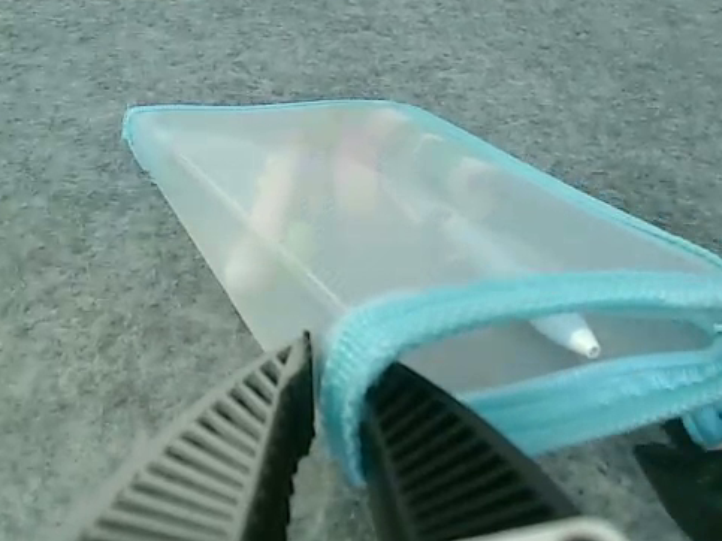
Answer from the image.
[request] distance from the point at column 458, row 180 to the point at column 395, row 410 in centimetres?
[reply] In the real scene, the point at column 458, row 180 and the point at column 395, row 410 are separated by 16.5 centimeters, point to point.
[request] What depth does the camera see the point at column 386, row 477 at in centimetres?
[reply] The point at column 386, row 477 has a depth from the camera of 9.5 centimeters.
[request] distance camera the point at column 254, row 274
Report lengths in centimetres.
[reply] The point at column 254, row 274 appears at a camera distance of 23.2 centimeters.
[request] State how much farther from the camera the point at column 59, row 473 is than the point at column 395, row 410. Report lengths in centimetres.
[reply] The additional distance from the camera to the point at column 59, row 473, beyond the point at column 395, row 410, is 9.5 centimeters.
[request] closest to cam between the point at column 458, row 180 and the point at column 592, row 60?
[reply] Looking at the point at column 458, row 180 and the point at column 592, row 60, the camera sits closer to the point at column 458, row 180.
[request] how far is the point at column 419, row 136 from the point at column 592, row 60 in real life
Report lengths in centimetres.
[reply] Measured point to point, the point at column 592, row 60 and the point at column 419, row 136 are 13.7 centimeters apart.
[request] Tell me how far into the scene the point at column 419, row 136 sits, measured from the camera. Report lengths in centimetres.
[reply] From the lens, the point at column 419, row 136 is about 28.2 centimeters away.
